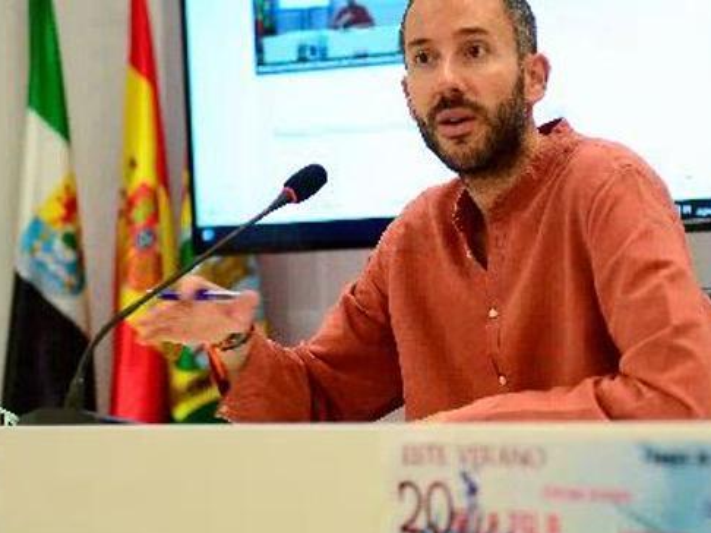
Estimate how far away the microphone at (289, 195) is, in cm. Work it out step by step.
Edges: (318, 163), (67, 425)
Physical span across the line of sight ≈ 38.7 cm
Span in pixels = sqrt((318 - 67)^2 + (425 - 163)^2) = 363 px
Focal length ≈ 1280 px
Distance from the camera = focal length * physical span / span in pixels = 1280 * 38.7 / 363 = 136.5 cm
